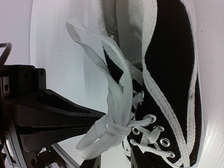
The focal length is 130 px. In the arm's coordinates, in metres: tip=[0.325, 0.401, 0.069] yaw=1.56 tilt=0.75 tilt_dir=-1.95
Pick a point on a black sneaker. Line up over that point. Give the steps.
Black sneaker: at (171, 52)
Where the gripper would land: (133, 137)
Offset right in the image: about 0.033 m
Offset up in the image: about 0.075 m
Image right, in the arm's axes = (cos(yaw), sin(yaw)) = (cos(1.56), sin(1.56)) = (0.011, 1.000)
Image up, in the arm's axes = (-sin(yaw), cos(yaw)) = (-1.000, 0.011)
Move = offset right * image right + offset up * image up = 0.033 * (0.011, 1.000) + 0.075 * (-1.000, 0.011) = (-0.075, 0.034) m
New position = tip + move = (0.325, 0.401) + (-0.075, 0.034) = (0.250, 0.435) m
Distance to move = sqrt((-0.075)^2 + 0.034^2) = 0.082 m
Lined up already (within 0.02 m)? 0.082 >= 0.02, so no
